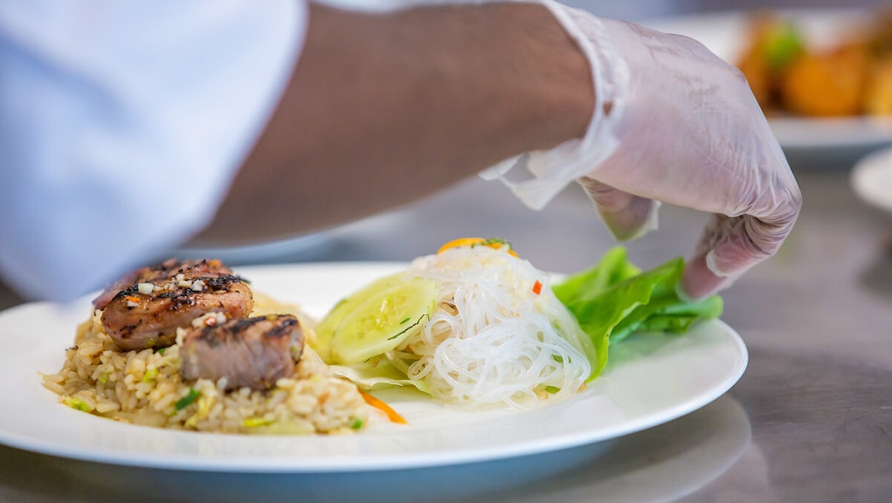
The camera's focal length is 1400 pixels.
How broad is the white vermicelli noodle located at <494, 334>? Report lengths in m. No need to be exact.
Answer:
0.08
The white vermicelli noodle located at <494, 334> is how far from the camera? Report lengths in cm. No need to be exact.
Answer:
54
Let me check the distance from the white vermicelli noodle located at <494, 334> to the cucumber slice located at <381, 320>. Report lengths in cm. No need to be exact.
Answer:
4
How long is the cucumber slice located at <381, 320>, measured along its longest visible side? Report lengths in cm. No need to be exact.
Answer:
5
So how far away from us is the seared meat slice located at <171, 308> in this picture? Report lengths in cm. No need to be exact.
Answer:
50
